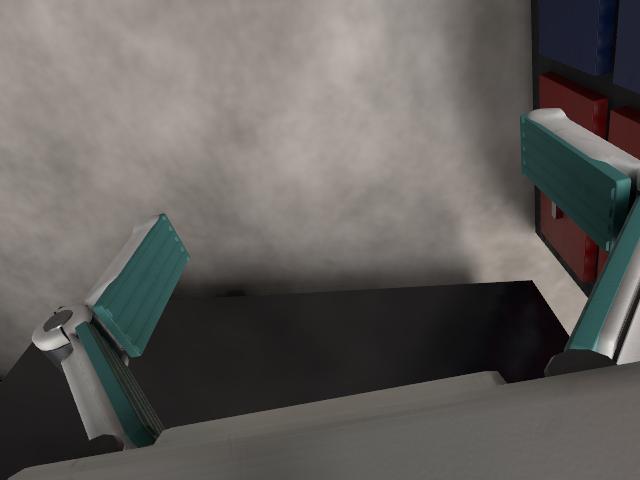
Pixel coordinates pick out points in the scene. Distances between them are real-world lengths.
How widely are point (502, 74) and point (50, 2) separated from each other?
1.248m

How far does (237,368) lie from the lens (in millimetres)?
1041

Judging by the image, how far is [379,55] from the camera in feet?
3.822

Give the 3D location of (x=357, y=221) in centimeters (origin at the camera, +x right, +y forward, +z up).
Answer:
(13.2, 146.1, 6.5)

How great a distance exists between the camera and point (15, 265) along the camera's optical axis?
1581 mm

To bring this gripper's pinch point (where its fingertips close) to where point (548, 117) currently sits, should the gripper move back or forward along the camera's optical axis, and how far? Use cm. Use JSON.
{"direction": "back", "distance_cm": 3.0}

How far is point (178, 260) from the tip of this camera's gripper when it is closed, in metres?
0.074

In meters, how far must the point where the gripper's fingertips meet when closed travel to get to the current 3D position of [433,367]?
0.925

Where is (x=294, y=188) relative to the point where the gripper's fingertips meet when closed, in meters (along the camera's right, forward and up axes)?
(-0.093, 1.222, 0.153)

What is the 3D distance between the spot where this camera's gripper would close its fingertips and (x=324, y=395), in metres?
0.870

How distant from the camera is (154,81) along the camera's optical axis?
3.965 ft

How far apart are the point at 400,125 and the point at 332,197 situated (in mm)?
321

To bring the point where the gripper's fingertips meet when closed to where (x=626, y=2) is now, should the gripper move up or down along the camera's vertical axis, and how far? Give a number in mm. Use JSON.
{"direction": "up", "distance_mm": 375}

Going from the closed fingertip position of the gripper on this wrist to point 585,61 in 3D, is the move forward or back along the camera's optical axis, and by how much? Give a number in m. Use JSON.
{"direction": "forward", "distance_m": 0.680}

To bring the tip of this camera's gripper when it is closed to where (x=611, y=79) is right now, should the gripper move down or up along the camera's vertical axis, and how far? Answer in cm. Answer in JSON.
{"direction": "up", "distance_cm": 30.1}

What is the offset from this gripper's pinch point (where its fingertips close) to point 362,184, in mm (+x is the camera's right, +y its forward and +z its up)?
(134, 1211, 165)

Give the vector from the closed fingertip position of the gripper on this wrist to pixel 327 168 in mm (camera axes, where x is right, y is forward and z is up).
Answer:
(17, 1181, 213)

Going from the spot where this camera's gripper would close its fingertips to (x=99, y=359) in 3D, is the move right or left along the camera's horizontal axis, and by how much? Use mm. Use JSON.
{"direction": "left", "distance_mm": 64}

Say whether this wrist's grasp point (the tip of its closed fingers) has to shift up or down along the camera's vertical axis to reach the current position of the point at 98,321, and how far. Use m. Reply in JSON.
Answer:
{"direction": "down", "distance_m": 0.046}

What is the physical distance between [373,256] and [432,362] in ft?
1.931
